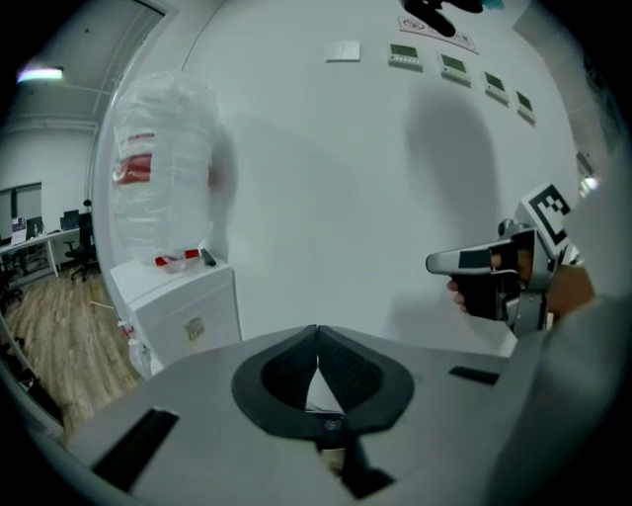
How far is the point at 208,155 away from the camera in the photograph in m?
0.298

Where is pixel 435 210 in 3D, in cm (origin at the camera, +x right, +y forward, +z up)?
(24.7, 25.3, 8.9)

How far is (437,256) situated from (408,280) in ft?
0.555

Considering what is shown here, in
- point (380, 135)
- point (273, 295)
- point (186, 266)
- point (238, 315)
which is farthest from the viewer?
point (238, 315)

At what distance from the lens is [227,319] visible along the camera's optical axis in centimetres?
42.6

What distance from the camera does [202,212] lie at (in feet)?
1.090

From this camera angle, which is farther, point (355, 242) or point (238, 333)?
point (238, 333)

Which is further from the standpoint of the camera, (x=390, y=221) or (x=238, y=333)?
(x=238, y=333)

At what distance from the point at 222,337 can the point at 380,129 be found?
71.2cm

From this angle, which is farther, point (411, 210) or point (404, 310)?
point (404, 310)

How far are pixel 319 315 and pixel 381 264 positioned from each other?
211mm

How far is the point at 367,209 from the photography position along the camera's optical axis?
291 mm

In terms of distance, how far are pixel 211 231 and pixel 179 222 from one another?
15.5 cm

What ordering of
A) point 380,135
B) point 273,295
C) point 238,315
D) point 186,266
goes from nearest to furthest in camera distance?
point 380,135
point 186,266
point 273,295
point 238,315

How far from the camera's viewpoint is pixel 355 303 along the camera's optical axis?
0.349m

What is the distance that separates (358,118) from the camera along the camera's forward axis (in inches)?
9.71

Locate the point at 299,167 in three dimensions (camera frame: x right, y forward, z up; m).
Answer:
(-0.037, 0.306, 0.192)

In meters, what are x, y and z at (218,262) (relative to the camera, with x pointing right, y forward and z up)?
(-0.295, 0.405, -0.028)

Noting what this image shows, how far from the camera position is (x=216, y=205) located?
0.387 meters

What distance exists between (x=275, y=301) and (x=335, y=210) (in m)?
0.300

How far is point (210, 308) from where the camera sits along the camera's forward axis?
35.3 centimetres

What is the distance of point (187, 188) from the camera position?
0.261m

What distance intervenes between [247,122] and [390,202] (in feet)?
1.383
